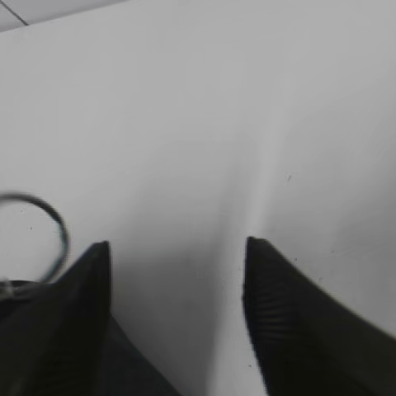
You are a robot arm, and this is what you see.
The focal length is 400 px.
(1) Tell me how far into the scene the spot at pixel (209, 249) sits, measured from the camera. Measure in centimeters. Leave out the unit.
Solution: 26.2
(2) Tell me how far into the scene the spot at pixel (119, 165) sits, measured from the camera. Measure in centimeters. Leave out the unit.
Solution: 32.6
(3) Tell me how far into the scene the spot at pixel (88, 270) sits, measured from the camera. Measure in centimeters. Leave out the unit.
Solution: 9.7
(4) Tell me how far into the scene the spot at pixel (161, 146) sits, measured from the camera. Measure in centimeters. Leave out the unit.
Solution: 31.3
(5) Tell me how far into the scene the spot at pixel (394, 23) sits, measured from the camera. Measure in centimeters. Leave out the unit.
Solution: 26.0
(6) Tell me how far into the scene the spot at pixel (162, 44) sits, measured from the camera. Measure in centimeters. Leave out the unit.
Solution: 35.7
